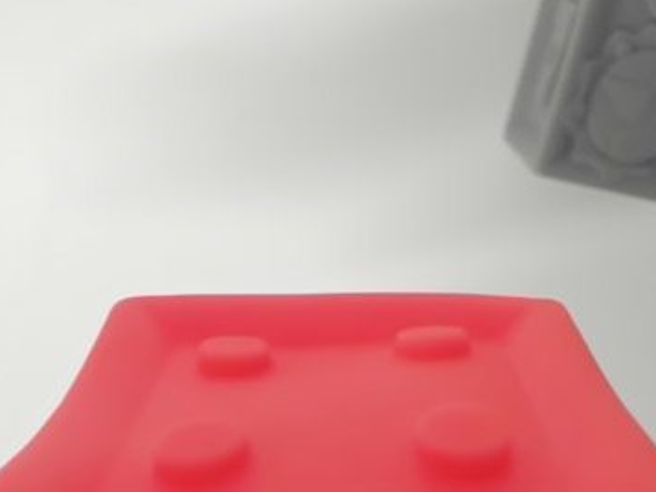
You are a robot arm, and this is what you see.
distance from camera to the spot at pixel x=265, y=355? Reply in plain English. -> The spot at pixel x=265, y=355 has a depth from the camera of 9.3cm.
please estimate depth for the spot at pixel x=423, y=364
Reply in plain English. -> From the viewpoint of this photo, the spot at pixel x=423, y=364 is 9.3cm away.
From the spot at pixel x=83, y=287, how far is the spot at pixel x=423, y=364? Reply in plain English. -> The segment joining the spot at pixel x=83, y=287 and the spot at pixel x=423, y=364 has a length of 20.9cm.
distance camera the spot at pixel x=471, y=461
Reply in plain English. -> The z-distance from the camera to the spot at pixel x=471, y=461 is 7.1cm.
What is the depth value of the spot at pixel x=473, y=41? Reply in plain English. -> Measured from the camera, the spot at pixel x=473, y=41 is 26.3cm away.
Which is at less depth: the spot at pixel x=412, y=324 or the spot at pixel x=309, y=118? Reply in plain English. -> Of the spot at pixel x=309, y=118 and the spot at pixel x=412, y=324, the one nearer the lens is the spot at pixel x=412, y=324.
